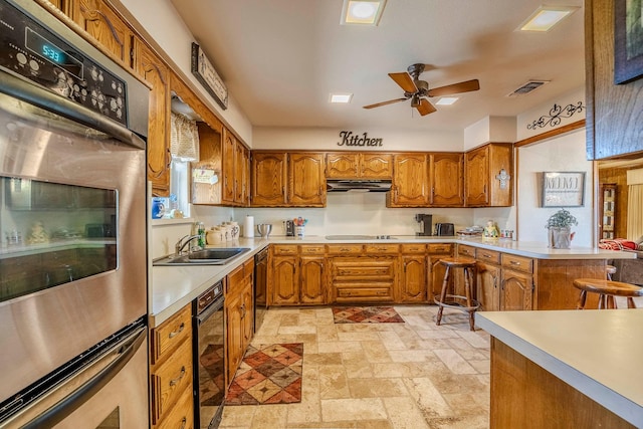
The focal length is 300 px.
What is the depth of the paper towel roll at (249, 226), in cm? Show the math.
Edges: (249, 215), (249, 238)
Real span ≈ 33.0 cm
Span in pixels = 238 - 215 = 23 px
Distance from the camera = focal length × real span / span in pixels = 300 × 33.0 / 23 = 430.4 cm
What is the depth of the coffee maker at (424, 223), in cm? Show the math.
Edges: (423, 213), (423, 236)
Real span ≈ 34.7 cm
Span in pixels = 236 - 213 = 23 px
Distance from the camera = focal length × real span / span in pixels = 300 × 34.7 / 23 = 452.6 cm
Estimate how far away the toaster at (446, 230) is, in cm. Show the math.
Edges: (435, 230), (454, 230)
Real span ≈ 30.4 cm
Span in pixels = 454 - 435 = 19 px
Distance from the camera = focal length × real span / span in pixels = 300 × 30.4 / 19 = 480.0 cm
